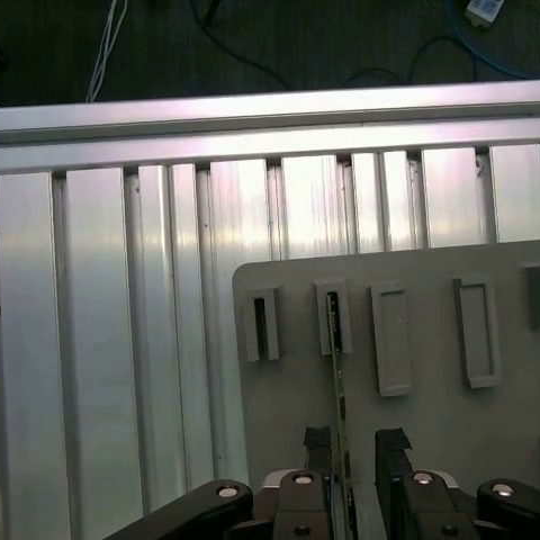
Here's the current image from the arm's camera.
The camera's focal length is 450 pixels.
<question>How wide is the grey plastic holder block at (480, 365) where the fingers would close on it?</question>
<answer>It's about 1.9 centimetres across.</answer>
